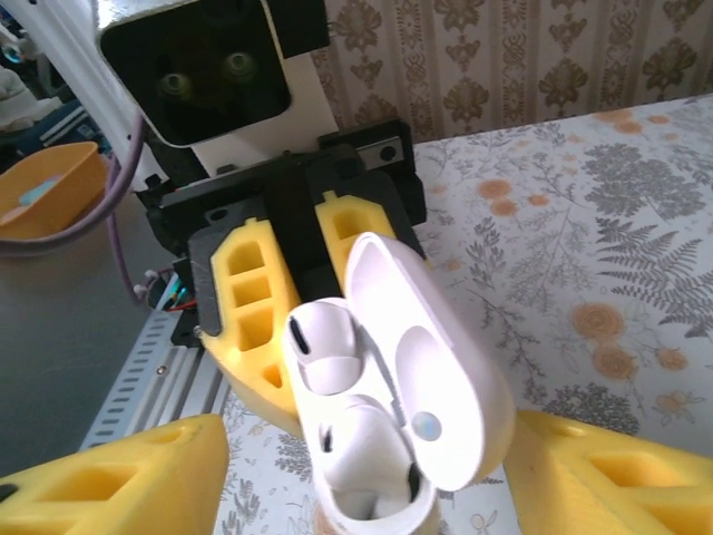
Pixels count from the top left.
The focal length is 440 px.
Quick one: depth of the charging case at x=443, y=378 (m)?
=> 0.074 meters
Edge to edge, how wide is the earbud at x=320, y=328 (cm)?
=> 1.4 centimeters
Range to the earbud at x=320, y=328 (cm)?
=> 9.6 centimeters
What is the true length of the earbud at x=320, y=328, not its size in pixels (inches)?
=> 0.8 inches
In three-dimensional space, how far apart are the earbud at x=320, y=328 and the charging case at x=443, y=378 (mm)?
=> 32 millimeters
